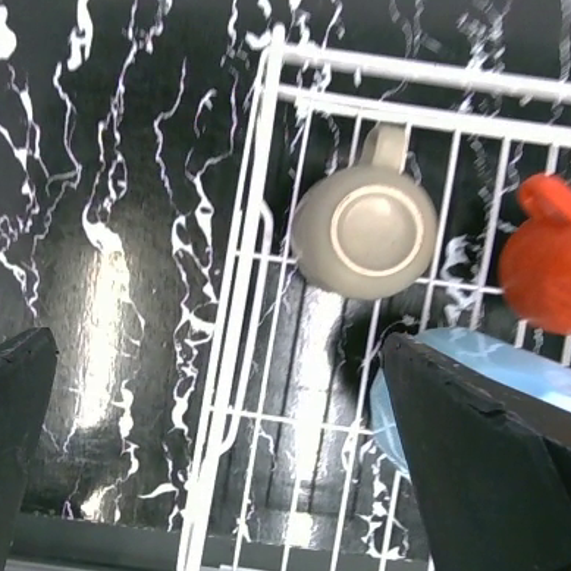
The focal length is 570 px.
If horizontal pixel positions are counted from the image's left edge, is the blue mug's value larger or smaller than the gripper's?

Larger.

If I push the blue mug from its right side, will it move toward the centre or away from the centre of the photo?

Toward the centre.

